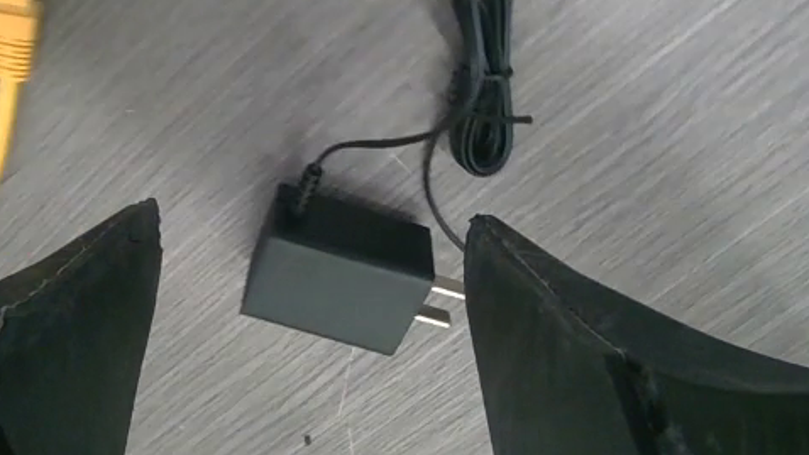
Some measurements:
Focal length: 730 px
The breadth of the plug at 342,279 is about 5.1 cm.
